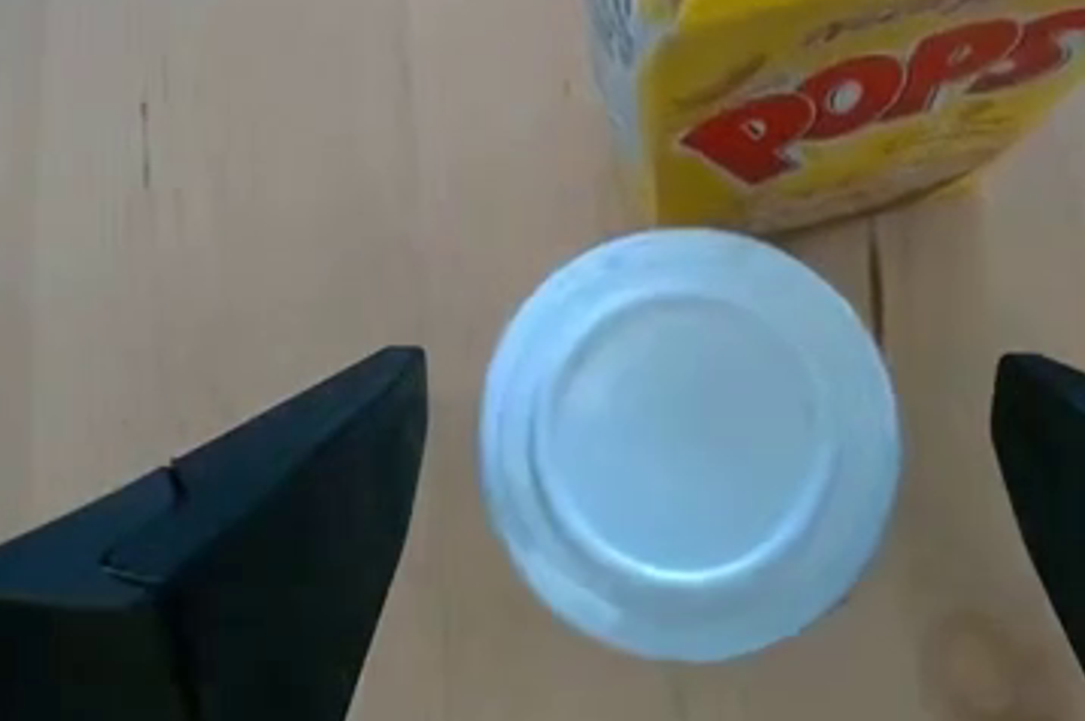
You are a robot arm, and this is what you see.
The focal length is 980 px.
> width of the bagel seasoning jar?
4.4 cm
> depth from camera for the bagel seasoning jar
10.1 cm
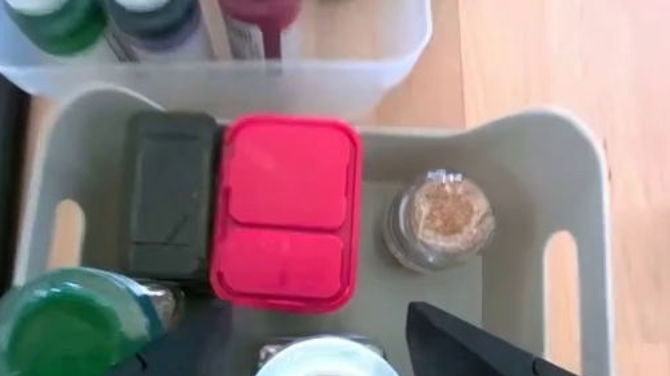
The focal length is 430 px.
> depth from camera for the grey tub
15.3 cm
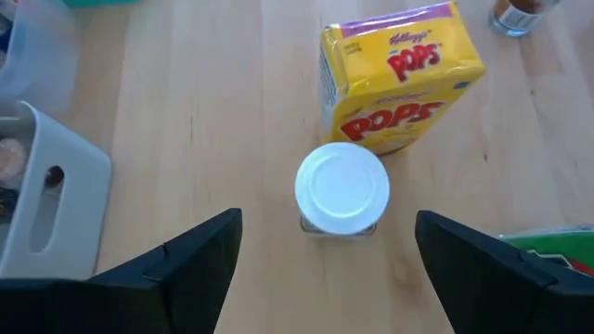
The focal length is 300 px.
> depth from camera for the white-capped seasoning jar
14.2 cm
